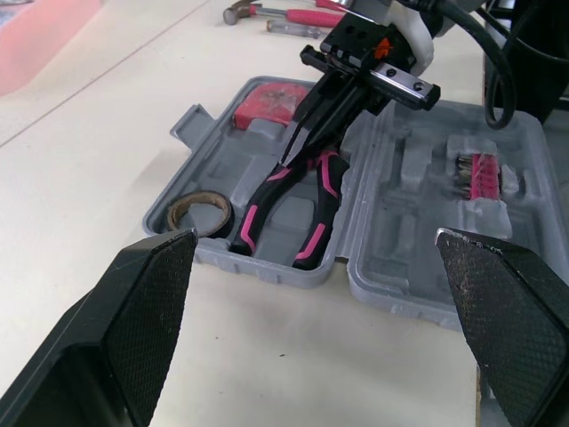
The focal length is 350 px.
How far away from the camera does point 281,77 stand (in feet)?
1.087

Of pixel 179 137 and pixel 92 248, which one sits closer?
pixel 92 248

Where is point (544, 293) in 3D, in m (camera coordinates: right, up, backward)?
(0.048, -0.015, -0.063)

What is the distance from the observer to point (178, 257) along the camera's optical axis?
0.087 m

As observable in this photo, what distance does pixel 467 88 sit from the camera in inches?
13.36

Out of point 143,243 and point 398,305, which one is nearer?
point 143,243

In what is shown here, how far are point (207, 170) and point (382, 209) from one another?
0.130m

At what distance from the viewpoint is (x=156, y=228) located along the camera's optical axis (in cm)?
22.0

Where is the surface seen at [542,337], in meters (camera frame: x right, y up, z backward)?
(0.046, -0.022, -0.060)

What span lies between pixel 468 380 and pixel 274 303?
10.4cm

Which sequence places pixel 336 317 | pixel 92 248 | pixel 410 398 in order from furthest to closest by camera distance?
1. pixel 92 248
2. pixel 336 317
3. pixel 410 398

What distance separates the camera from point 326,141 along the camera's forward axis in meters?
0.249

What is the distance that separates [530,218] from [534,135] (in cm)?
8.3

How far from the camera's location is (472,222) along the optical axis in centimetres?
21.5

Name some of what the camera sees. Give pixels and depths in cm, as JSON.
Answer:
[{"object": "tape measure", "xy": [264, 100], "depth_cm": 30.5}]

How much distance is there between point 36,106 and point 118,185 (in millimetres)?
169

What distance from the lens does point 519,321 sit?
66 millimetres

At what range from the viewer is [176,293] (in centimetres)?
8.5
